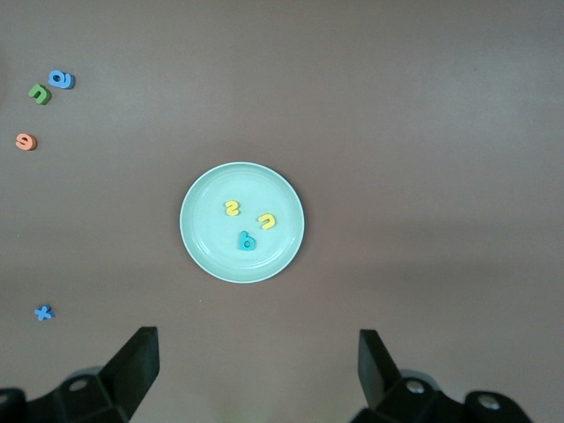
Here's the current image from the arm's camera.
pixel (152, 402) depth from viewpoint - 63.7 centimetres.
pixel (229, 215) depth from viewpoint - 55.9 centimetres.
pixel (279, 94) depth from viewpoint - 53.1 centimetres.
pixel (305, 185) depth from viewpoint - 55.7 centimetres.
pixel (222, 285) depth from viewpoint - 59.1 centimetres.
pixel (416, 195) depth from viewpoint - 55.8 centimetres.
